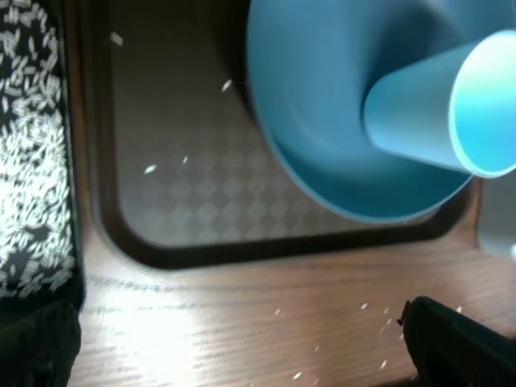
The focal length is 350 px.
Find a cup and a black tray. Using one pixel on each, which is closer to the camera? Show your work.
Cup: pixel (426, 98), depth: about 19.2 cm
Black tray: pixel (216, 210), depth: about 23.5 cm
Depths: 19.2 < 23.5
Answer: cup
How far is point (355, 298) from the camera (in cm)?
29.0
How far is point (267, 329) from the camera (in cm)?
26.7
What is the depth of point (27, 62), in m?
0.19
